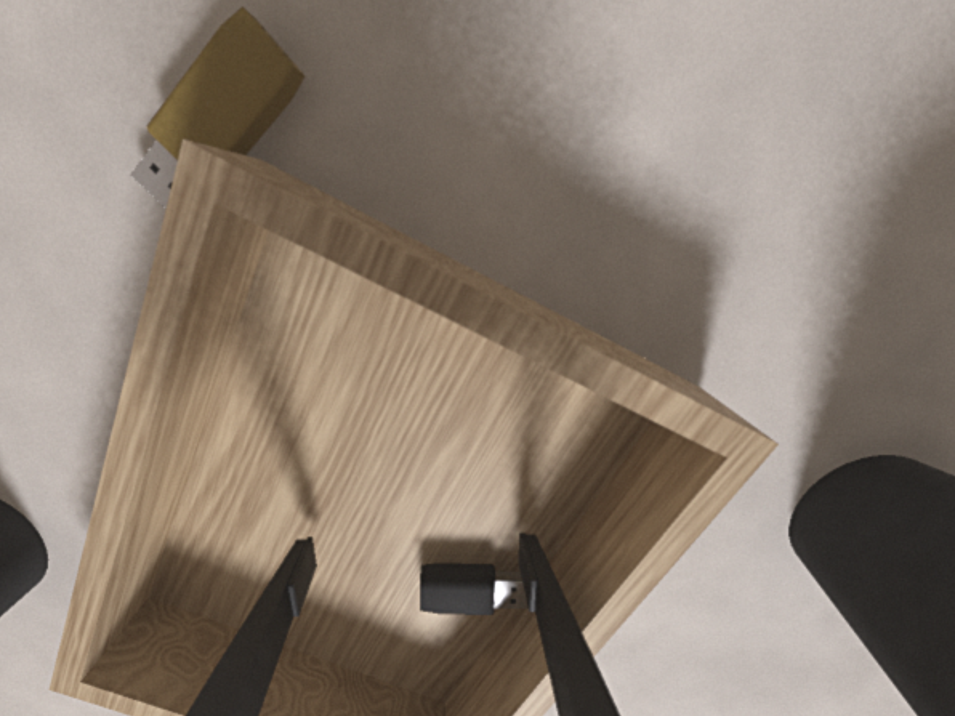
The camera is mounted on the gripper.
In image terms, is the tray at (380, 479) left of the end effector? yes
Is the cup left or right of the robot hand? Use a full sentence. To reach the cup, the hand has to go right.
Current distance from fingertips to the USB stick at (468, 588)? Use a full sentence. From the end effector fingertips to the USB stick at (468, 588) it is 0.022 m.
